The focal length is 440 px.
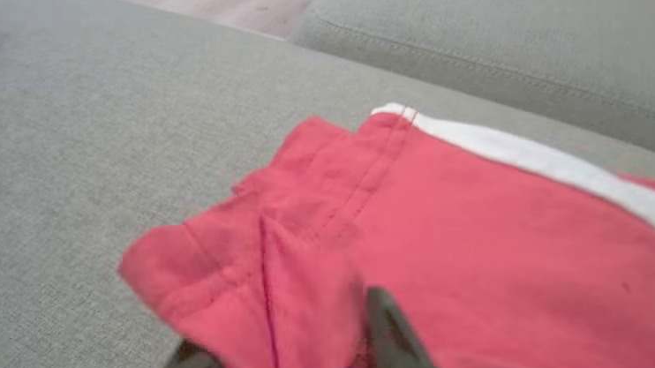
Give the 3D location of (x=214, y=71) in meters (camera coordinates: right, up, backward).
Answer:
(-0.075, 0.073, -0.299)

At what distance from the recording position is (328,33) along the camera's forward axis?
0.503m

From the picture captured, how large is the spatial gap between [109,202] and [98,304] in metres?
0.056

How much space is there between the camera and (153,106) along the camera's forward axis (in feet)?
0.840

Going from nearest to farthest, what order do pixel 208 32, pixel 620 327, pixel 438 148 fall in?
pixel 620 327 → pixel 438 148 → pixel 208 32

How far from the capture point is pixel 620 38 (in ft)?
1.537

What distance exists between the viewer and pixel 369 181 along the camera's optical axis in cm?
15.8

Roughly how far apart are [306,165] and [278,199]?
2.4 cm

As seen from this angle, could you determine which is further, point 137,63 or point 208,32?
point 208,32

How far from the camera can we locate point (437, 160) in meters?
0.170

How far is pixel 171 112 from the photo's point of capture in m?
0.253

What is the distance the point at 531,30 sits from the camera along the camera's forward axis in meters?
0.473

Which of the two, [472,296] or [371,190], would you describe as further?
[371,190]

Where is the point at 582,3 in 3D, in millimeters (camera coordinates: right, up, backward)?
(263, 184, -509)

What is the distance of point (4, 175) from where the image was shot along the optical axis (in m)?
0.202

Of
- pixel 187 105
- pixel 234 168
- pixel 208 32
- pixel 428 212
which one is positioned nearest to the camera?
pixel 428 212

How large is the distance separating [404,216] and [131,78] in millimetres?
215

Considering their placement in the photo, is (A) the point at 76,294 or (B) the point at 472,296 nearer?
(B) the point at 472,296

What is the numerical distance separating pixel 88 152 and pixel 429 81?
1.139 feet

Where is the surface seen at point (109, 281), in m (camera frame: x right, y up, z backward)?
(-0.085, -0.037, -0.162)

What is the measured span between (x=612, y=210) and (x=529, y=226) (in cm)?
3.1

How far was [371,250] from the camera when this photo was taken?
13.4 centimetres

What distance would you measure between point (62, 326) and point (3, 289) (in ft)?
0.107
